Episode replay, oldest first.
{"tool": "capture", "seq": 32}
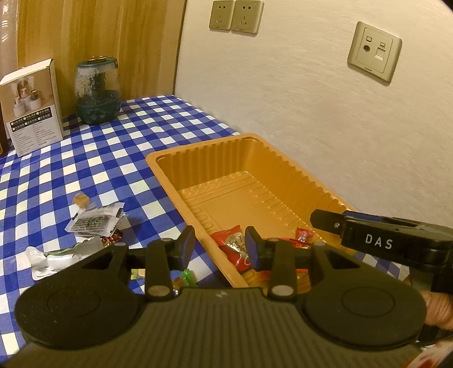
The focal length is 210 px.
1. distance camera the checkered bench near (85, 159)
approximately 362 millimeters
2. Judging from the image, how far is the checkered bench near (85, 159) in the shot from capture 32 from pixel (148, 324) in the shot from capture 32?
approximately 413 millimeters
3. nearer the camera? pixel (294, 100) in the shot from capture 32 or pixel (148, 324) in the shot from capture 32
pixel (148, 324) in the shot from capture 32
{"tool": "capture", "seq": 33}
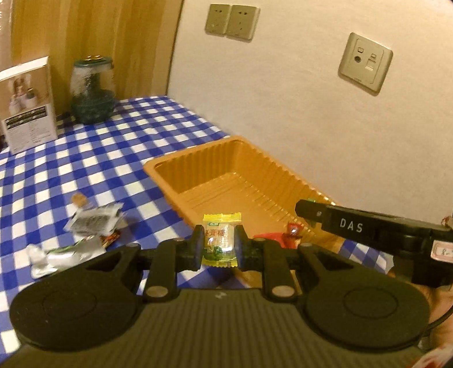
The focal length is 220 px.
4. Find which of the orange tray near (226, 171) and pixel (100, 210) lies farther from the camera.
the orange tray near (226, 171)
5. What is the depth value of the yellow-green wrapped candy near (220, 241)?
approximately 142 millimeters
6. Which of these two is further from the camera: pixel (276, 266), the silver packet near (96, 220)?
the silver packet near (96, 220)
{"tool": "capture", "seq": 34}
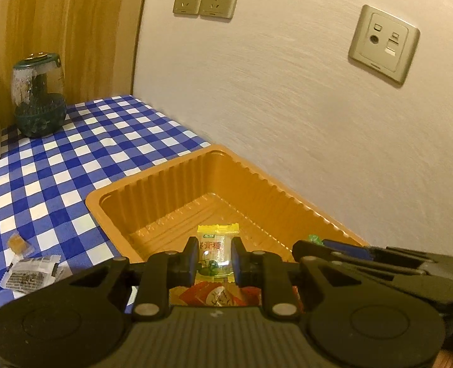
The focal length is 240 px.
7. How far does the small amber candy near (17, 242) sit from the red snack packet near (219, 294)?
approximately 250 millimeters
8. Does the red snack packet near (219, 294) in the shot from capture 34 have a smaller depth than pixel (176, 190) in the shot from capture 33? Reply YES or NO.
YES
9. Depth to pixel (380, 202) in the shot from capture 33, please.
approximately 337 millimeters
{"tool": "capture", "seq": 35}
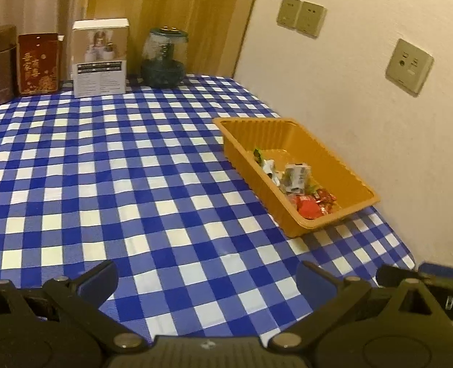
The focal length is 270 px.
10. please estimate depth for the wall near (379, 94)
approximately 481 millimeters
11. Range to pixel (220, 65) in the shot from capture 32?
approximately 508 millimeters
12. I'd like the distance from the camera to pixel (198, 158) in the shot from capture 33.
approximately 362 millimeters
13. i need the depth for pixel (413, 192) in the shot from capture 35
approximately 440 millimeters
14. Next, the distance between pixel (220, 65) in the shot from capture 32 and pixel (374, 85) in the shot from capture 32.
approximately 388 millimeters
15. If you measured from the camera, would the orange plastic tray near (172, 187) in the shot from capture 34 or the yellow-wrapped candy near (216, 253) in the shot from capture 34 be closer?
the yellow-wrapped candy
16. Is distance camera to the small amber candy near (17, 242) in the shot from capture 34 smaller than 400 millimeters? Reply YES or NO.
YES
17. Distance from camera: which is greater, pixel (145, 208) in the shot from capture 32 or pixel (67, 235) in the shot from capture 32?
pixel (145, 208) in the shot from capture 32
